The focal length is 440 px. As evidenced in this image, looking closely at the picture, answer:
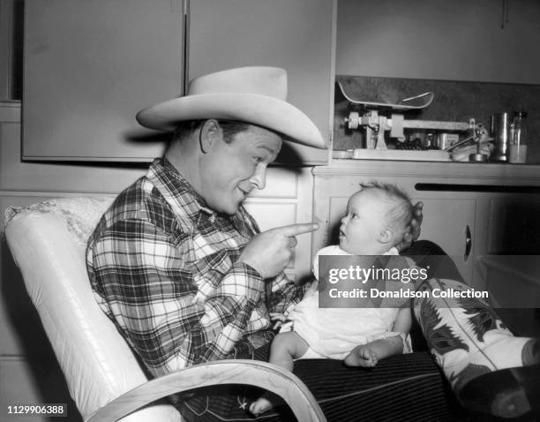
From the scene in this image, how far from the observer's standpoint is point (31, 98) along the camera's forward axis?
1.44 meters

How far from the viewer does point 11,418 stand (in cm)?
156

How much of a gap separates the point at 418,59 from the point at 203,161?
1.53m

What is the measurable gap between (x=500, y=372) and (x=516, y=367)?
0.02 metres

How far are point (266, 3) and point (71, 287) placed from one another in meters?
1.10

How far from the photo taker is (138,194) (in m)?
0.85

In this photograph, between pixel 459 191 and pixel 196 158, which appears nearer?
pixel 196 158

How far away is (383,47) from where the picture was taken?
2.08 meters

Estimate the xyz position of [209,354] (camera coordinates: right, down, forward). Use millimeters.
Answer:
(-106, 252, 780)

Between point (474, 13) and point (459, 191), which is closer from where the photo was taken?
point (459, 191)

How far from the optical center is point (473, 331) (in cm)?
80

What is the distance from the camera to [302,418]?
680 millimetres

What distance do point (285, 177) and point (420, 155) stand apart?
1.65ft

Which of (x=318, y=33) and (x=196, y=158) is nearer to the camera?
(x=196, y=158)

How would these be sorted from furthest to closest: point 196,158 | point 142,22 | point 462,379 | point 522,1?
1. point 522,1
2. point 142,22
3. point 196,158
4. point 462,379

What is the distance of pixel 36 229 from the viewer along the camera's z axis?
0.83 m

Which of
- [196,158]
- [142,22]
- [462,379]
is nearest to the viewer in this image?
[462,379]

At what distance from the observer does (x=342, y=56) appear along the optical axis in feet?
6.82

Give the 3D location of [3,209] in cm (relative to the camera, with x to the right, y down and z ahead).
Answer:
(-92, 0, 153)

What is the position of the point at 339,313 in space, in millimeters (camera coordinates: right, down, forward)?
(151, 224, 965)

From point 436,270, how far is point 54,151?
1.22 m

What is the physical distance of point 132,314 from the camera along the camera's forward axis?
77 centimetres

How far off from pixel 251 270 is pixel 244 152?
267mm
